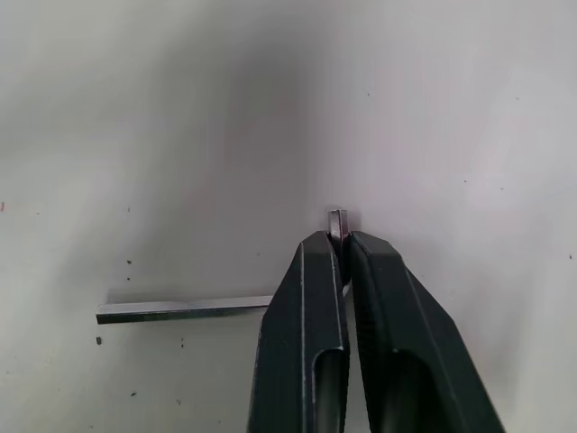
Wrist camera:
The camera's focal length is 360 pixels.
Query: Roughly how far is the point at (248, 308) from the point at (213, 129) in the actual scene? Answer in inches.
Result: The Euclidean distance from the point at (248, 308) to the point at (213, 129) measures 2.1 inches.
Query: For this image, determine the depth of the point at (458, 244). Answer in inches.
Result: From where the picture was taken, the point at (458, 244) is about 4.0 inches away.
Query: Please report the distance between the lens and the point at (395, 93). Answer in inches.
Result: Seen from the camera, the point at (395, 93) lies at a depth of 4.3 inches.
